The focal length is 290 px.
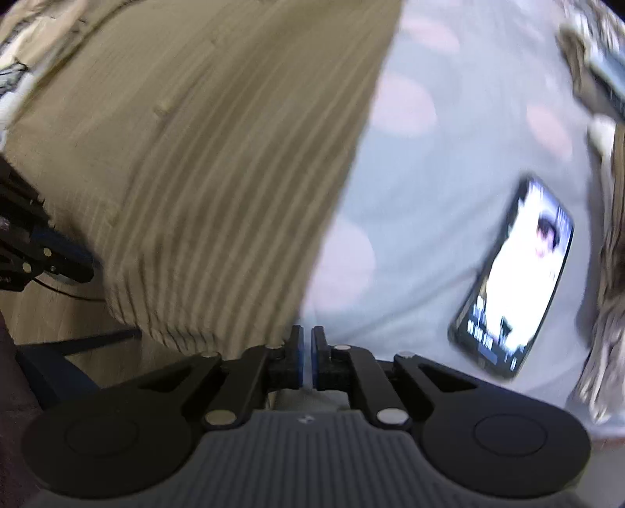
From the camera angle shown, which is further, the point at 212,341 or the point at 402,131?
the point at 402,131

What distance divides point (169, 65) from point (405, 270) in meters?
0.26

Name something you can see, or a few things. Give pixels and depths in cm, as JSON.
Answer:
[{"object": "lit phone", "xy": [515, 281], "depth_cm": 16.9}]

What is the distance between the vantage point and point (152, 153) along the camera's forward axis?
18.3 centimetres

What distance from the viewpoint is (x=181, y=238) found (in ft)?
0.57

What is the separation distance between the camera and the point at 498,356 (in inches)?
6.36

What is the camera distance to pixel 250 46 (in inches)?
7.88

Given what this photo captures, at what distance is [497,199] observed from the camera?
0.605 ft

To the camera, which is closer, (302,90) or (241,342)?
(241,342)

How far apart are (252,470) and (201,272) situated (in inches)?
5.39

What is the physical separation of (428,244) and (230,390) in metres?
0.15

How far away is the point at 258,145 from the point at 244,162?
1.5cm

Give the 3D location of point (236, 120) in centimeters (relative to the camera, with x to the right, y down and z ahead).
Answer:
(-5.0, -9.9, 18.4)

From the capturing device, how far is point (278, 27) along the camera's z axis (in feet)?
0.68

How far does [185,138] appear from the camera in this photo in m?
0.18

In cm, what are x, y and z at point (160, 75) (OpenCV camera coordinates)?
(-13.2, -16.7, 20.0)

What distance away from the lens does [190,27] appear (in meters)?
0.22
